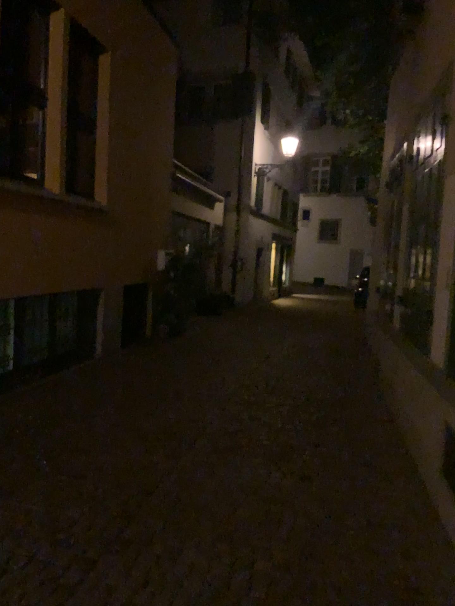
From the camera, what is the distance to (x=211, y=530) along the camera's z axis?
9.66ft

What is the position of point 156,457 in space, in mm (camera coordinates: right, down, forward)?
(-537, 1230, 3898)

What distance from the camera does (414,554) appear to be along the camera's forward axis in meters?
2.74

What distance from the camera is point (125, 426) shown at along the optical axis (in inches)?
176

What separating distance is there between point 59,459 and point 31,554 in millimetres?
1108

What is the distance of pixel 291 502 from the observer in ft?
10.8

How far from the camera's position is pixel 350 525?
3016mm

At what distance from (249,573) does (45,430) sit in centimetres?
226

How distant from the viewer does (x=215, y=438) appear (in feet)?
14.4

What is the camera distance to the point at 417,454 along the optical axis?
369 centimetres

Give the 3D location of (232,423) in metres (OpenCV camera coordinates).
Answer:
(0.05, 1.19, 4.77)

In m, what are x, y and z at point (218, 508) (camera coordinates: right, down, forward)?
(-0.05, 1.33, 3.19)

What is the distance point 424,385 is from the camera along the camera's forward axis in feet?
12.9

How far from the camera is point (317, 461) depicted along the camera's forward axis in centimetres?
396
